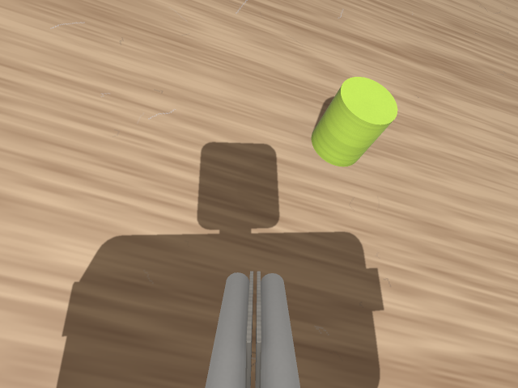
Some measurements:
you need to point at the cylinder at 353,121 - up or down in your camera picture?

Up

Check: the cylinder at 353,121 lies to the left of the end effector? True or false?

False

Which of pixel 419,20 and pixel 133,325 sits nearer to my fingertips?

Pixel 133,325

Which way should I jog the tool to line it up with pixel 348,116, left or right?

Right

Looking at the wrist camera feed, what's the up/down separation between pixel 348,116 and the gripper's pointing line, in cm?

5.3 cm up

